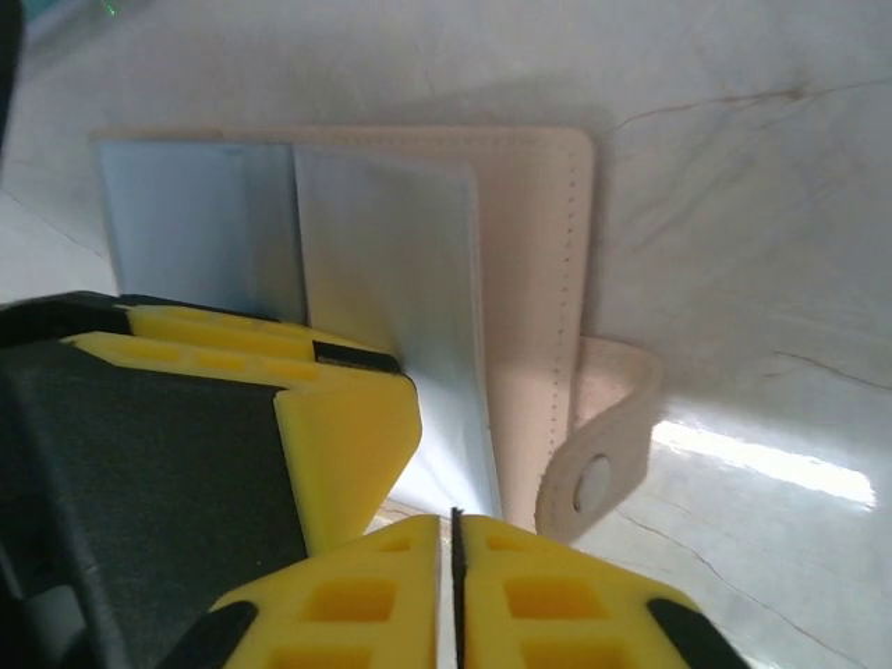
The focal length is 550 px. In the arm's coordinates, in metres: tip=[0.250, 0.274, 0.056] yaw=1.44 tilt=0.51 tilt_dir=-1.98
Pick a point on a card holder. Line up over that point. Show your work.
Card holder: pixel (537, 279)
Where the gripper would land: (535, 431)
Error right in the picture ≈ -0.001 m
Error up in the picture ≈ 0.037 m
Picture right, in the arm's axes = (cos(yaw), sin(yaw)) = (cos(1.44), sin(1.44)) = (0.130, 0.991)
Picture up, in the arm's axes = (-sin(yaw), cos(yaw)) = (-0.991, 0.130)
Move = error right × picture right + error up × picture up = -0.001 × (0.130, 0.991) + 0.037 × (-0.991, 0.130) = (-0.037, 0.004) m
New position = tip + move = (0.250, 0.274) + (-0.037, 0.004) = (0.213, 0.278) m
Length of the move = √((-0.037)² + 0.004²) = 0.037 m
Lined up before moving (within 0.02 m)? 0.037 ≥ 0.02, so no
